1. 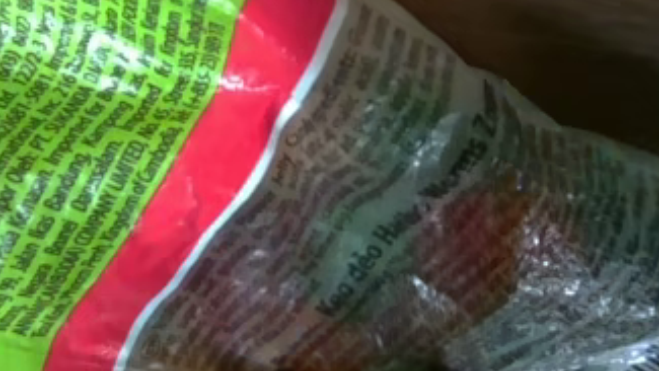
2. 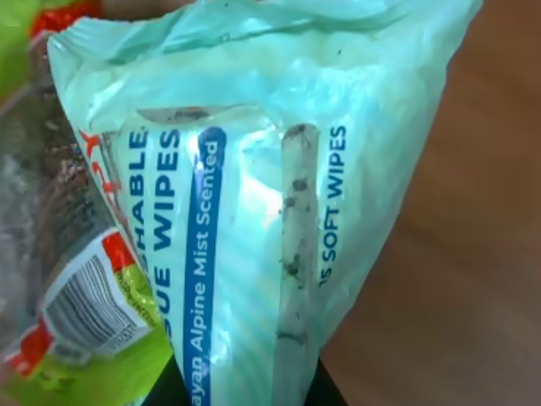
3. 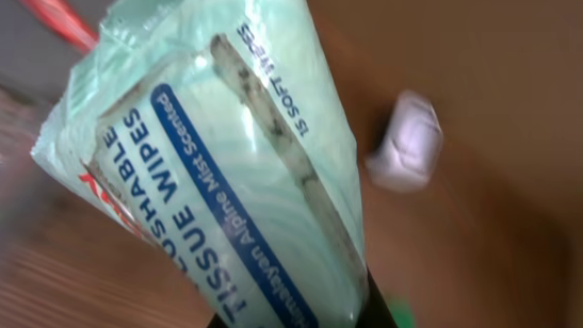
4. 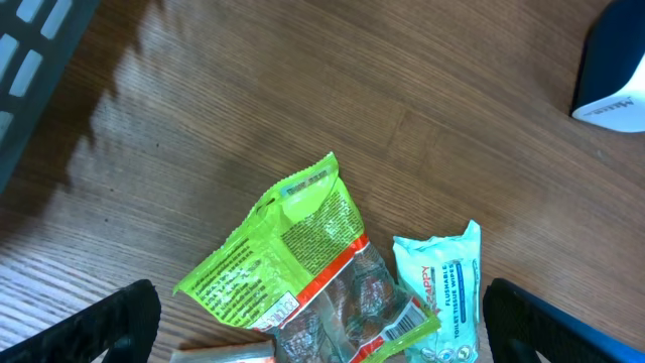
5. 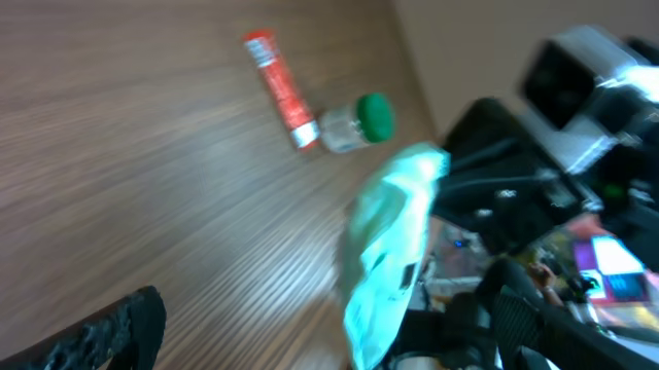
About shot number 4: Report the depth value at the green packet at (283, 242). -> 23.5 centimetres.
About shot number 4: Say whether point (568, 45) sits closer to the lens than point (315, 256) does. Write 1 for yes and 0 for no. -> 0
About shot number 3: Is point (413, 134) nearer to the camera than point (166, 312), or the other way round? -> Point (166, 312).
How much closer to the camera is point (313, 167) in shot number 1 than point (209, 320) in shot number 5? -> 20.7 centimetres.
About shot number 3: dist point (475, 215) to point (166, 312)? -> 64.8 centimetres.
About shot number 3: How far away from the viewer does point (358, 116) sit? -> 61.2 centimetres.
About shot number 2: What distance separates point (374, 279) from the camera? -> 20.3 centimetres.
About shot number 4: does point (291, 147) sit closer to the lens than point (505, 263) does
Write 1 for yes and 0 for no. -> 1
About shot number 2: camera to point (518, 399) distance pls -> 20.2 centimetres.
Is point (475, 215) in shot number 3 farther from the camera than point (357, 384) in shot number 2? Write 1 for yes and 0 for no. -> 1
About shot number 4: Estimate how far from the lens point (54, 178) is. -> 22.7 centimetres.
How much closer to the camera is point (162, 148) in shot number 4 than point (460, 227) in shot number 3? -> 47.0 centimetres.
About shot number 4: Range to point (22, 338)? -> 22.4 centimetres.
